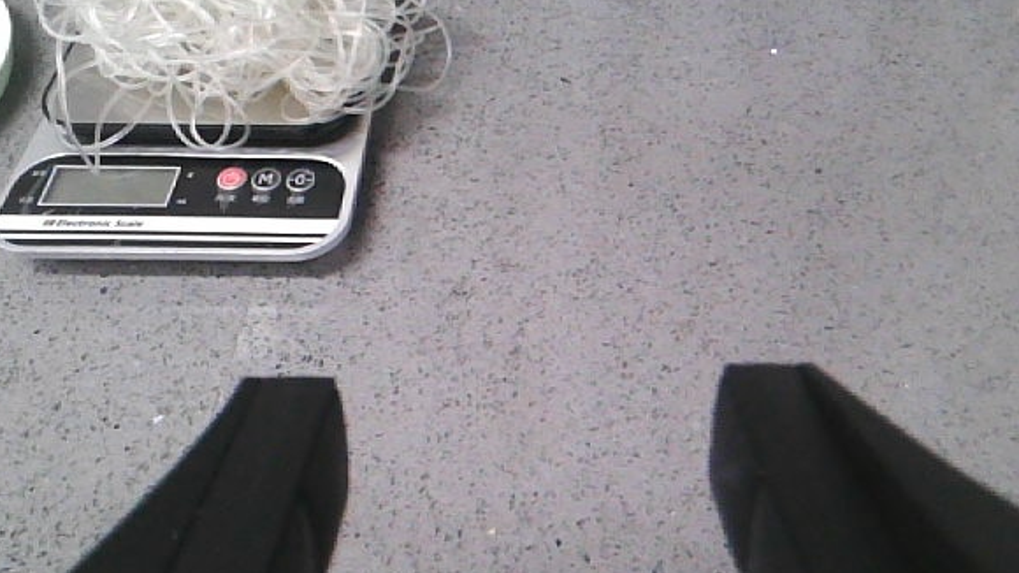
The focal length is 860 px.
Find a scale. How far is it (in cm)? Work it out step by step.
Location: (271, 199)
Endpoints: (17, 168), (358, 186)
Apparent size = √((358 - 17)² + (186 - 168)²) = 341 px
True size ≈ 14.7 cm
Distance from the camera = focal length × true size / apparent size = 860 × 14.7 / 341 = 37.1 cm
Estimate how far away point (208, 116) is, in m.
0.371
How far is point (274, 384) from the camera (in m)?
0.105
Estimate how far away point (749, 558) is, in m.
0.096
